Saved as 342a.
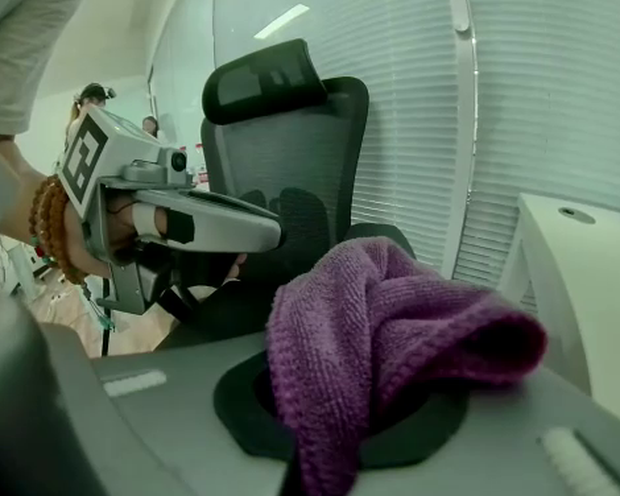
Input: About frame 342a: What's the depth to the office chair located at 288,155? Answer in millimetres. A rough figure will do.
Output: 487
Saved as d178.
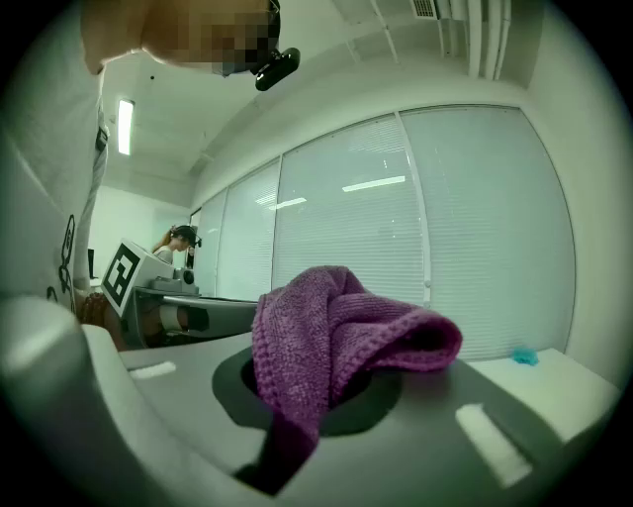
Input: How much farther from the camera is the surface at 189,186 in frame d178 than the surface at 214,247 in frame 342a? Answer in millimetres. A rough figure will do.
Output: 2809
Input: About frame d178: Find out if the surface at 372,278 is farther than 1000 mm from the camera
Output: No.
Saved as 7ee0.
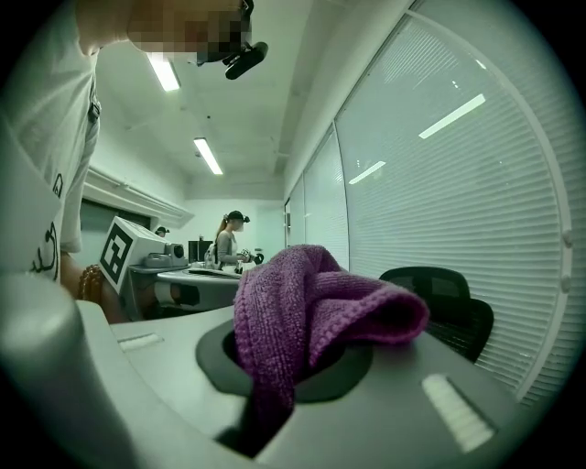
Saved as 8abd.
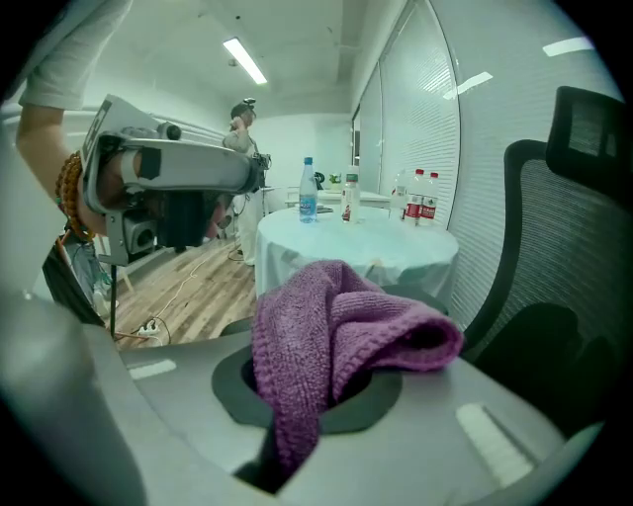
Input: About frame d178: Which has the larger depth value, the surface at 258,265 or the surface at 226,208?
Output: surface at 226,208
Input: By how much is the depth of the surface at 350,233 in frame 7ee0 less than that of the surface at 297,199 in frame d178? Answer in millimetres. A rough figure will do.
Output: 182
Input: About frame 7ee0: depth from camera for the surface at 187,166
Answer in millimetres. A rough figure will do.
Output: 3144
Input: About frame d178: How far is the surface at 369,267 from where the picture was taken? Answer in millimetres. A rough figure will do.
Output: 860
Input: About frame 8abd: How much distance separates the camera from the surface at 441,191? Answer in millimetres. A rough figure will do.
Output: 615
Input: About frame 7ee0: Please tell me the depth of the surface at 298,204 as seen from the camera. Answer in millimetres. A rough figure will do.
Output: 2507
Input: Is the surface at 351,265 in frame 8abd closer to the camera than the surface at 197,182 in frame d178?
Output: Yes.
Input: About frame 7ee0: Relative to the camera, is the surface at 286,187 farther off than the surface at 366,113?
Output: Yes.
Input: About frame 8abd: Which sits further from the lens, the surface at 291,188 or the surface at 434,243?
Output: surface at 291,188
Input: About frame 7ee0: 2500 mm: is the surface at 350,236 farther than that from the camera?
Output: No.
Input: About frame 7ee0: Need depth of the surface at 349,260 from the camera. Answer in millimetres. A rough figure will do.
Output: 1023
